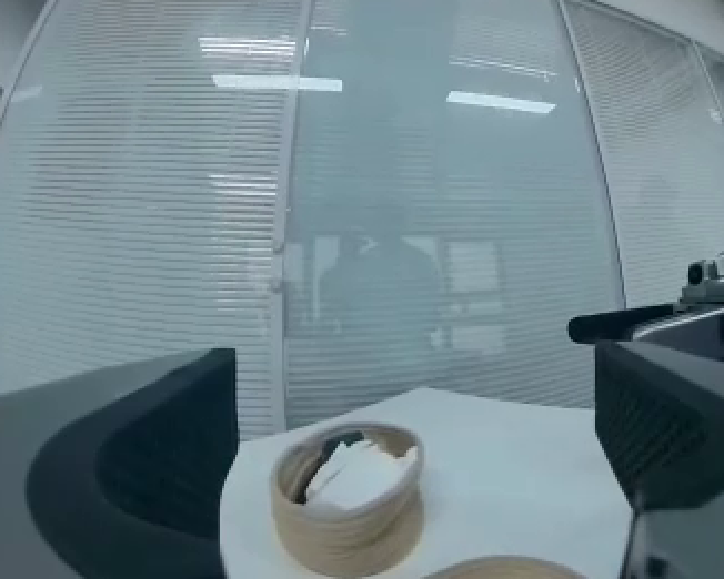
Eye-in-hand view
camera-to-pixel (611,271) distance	37.6 inches
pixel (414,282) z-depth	36.1 inches
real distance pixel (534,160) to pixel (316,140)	27.7 inches
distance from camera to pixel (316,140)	35.5 inches
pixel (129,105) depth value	34.5 inches
